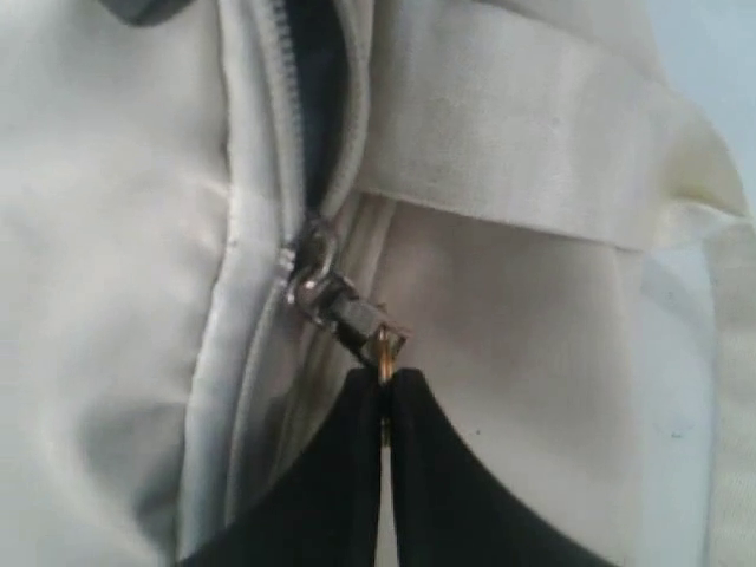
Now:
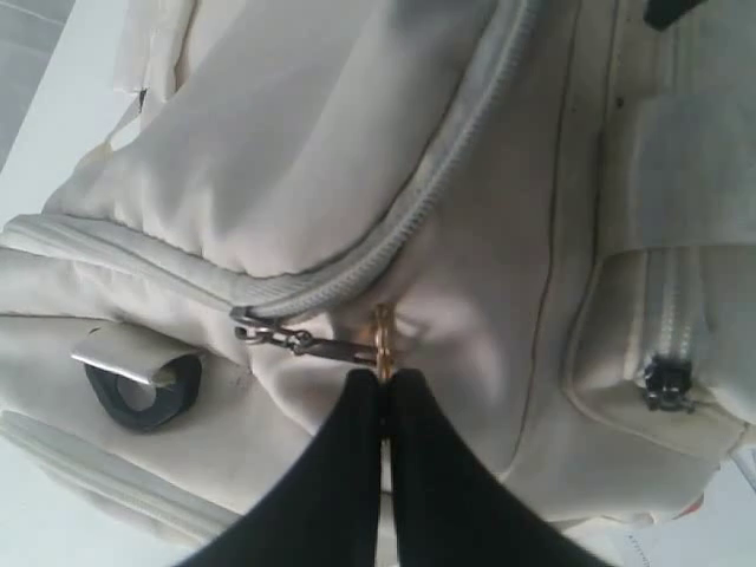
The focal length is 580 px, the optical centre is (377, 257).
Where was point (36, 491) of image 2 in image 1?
out of view
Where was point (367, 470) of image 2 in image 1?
on the gripper
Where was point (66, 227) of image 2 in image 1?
out of view
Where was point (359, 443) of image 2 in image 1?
on the gripper
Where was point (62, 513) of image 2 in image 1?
out of view
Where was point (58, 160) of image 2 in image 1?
out of view
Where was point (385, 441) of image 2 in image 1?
on the gripper
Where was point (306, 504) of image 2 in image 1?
on the gripper
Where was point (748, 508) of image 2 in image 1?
out of view
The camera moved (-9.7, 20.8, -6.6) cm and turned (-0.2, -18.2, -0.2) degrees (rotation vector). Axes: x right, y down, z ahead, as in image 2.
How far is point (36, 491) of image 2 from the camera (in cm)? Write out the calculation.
In image 1: out of view, so can't triangulate
Estimated depth ≈ 50.4 cm
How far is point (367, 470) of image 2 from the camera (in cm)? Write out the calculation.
In image 1: it moves with the camera, so can't triangulate
Estimated depth ≈ 8.1 cm
